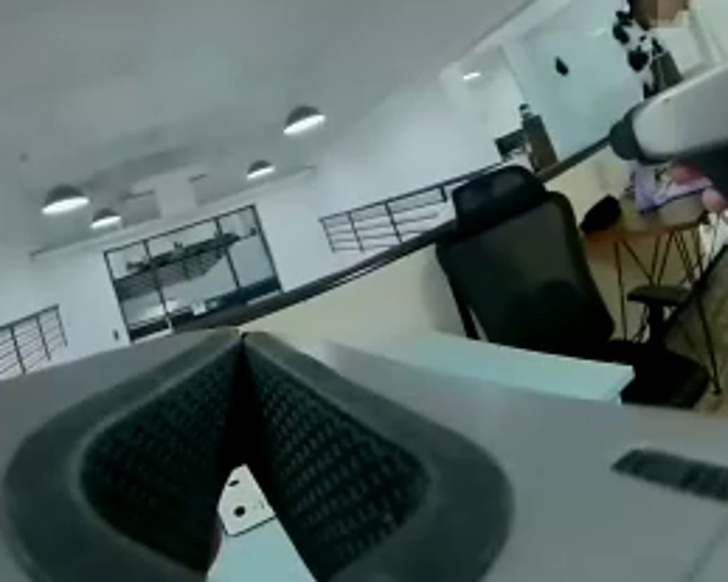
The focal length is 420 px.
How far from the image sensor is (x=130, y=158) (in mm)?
5776

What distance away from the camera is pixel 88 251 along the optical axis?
6.683 m

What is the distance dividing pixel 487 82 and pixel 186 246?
575.0 centimetres

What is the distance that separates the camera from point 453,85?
4909mm

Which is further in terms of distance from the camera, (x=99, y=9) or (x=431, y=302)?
(x=99, y=9)

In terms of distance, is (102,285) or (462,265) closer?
(462,265)

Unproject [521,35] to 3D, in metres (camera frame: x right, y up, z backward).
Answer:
(2.361, 3.247, -5.166)

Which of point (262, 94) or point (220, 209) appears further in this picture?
point (220, 209)

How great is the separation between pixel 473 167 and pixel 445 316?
157.93 inches

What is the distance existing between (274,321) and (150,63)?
13.327 ft

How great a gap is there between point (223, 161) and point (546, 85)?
531.5 cm

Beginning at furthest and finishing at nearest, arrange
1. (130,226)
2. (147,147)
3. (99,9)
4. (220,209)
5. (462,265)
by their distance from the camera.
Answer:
(220,209)
(130,226)
(147,147)
(99,9)
(462,265)

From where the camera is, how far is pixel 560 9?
4.605 metres

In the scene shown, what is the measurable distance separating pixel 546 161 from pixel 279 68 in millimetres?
3683

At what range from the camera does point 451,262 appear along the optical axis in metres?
1.535

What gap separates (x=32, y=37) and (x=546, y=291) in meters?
4.182

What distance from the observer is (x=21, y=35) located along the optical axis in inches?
92.96

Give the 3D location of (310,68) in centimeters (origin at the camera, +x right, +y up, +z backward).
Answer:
(-66.9, 320.7, -562.8)

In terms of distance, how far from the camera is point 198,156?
6.795 meters

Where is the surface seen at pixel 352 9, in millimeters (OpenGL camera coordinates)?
(33, 3537, -4697)

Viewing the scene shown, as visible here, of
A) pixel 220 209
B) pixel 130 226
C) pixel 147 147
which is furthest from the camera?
pixel 220 209

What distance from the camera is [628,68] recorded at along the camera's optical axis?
4.374 m

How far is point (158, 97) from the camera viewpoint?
14.902 ft
